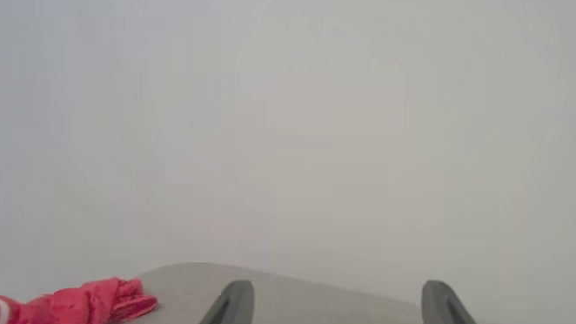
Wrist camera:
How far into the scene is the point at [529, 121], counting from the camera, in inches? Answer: 16.2 in.
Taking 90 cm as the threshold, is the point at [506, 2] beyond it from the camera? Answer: nope
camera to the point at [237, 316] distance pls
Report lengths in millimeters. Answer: Looks like 103 mm.
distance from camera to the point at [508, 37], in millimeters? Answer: Around 402 mm.
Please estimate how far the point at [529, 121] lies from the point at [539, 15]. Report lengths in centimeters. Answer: About 9.7 cm.
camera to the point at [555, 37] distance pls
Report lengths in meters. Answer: That's 0.379 m.
